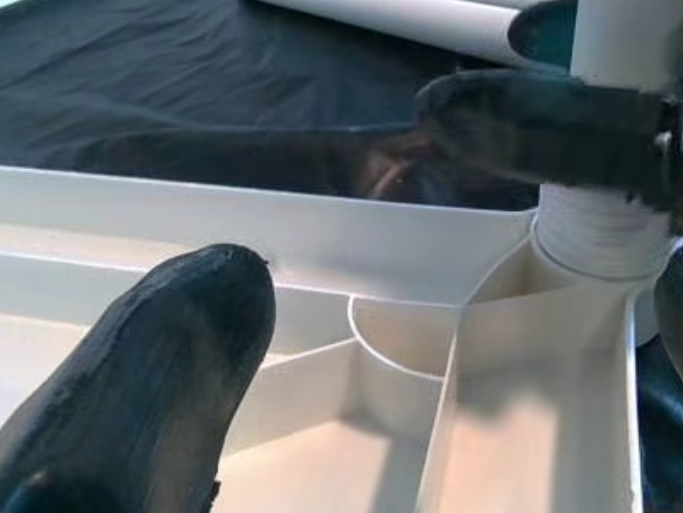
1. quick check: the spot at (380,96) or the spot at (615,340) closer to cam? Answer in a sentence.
It looks like the spot at (615,340) is nearer.
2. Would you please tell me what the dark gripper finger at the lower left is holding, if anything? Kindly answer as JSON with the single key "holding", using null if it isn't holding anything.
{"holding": null}
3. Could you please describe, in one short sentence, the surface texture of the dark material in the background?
It looks smooth and slightly shiny, with wrinkles and creases.
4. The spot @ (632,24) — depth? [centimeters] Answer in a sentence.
It's 16.0 centimetres away.
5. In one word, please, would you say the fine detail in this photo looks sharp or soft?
Soft
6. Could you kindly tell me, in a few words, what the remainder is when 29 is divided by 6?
The remainder is 5.
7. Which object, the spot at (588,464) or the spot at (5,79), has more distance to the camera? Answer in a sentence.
That's the spot at (5,79).
